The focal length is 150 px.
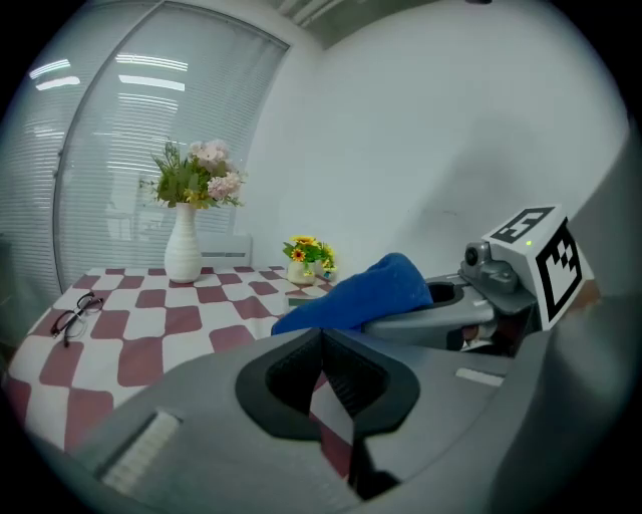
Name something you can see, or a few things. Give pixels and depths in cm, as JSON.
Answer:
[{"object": "cloth", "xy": [366, 296], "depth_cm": 10.5}]

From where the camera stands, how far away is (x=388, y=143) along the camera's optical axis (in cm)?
43.6

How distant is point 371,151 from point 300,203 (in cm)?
42.3

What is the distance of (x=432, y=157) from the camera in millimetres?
342

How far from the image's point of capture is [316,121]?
27.78 inches

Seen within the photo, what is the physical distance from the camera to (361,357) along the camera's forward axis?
2.65 inches

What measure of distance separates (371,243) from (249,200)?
2.363ft

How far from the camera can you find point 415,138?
370 mm

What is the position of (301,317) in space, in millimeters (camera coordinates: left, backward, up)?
(16, -121, -52)

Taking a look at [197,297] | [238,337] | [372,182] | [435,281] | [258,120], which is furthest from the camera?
[258,120]

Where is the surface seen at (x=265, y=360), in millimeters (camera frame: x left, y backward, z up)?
(27, -62, -51)

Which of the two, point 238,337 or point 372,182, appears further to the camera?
point 372,182

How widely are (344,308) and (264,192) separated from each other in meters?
0.928

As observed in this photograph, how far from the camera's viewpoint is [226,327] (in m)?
0.217

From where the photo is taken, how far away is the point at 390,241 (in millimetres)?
444

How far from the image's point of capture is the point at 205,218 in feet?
2.230

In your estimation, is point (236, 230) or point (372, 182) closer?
point (372, 182)

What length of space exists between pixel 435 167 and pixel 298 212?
62.5cm
